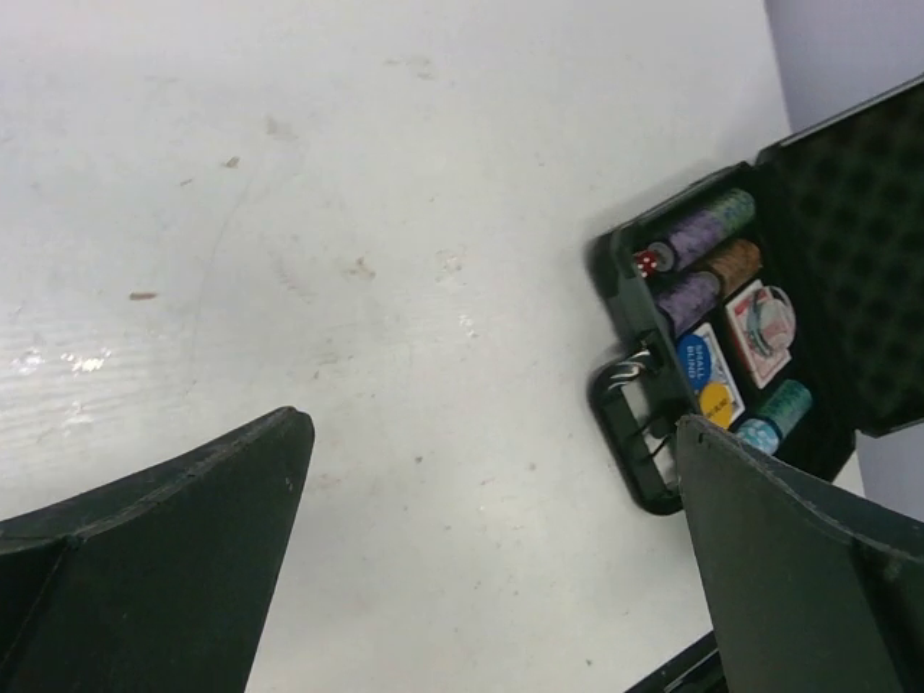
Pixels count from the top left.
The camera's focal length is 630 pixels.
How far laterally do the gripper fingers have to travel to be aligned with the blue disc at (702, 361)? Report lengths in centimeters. 17 centimeters right
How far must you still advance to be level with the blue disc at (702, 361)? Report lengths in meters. around 0.26 meters
